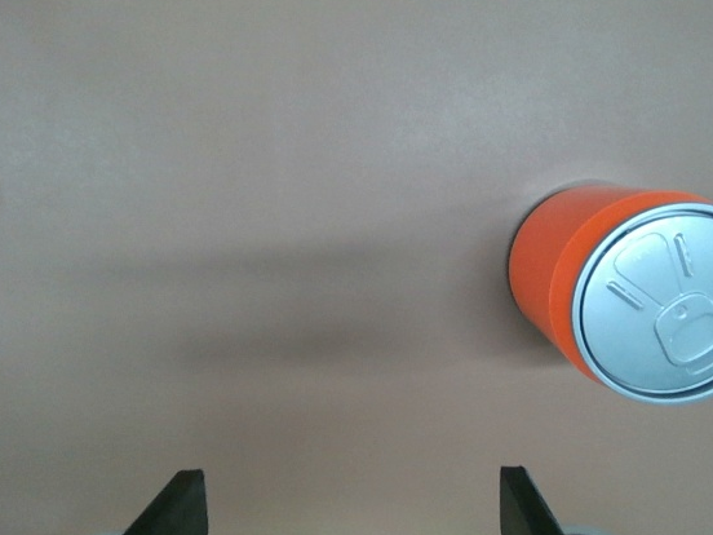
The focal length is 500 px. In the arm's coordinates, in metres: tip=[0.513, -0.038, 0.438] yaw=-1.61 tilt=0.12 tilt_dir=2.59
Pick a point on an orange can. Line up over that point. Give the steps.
Orange can: at (655, 287)
Going straight down, the gripper lands at: (395, 262)
Gap right in the image ≈ 0.211 m
Gap up in the image ≈ 0.011 m (measured in the arm's xy plane; from this camera angle, the point appears below the landing spot)
Image right, in the arm's axes = (cos(yaw), sin(yaw)) = (cos(-1.61), sin(-1.61)) = (-0.039, -0.999)
Image up, in the arm's axes = (-sin(yaw), cos(yaw)) = (0.999, -0.039)
Move = gap right × image right + gap up × image up = 0.211 × (-0.039, -0.999) + 0.011 × (0.999, -0.039) = (0.003, -0.211) m
Goal = tip + move = (0.513, -0.038) + (0.003, -0.211) = (0.516, -0.249) m
Distance to move = √(0.003² + (-0.211)²) = 0.211 m
Lined up before moving (within 0.02 m)? 0.211 ≥ 0.02, so no
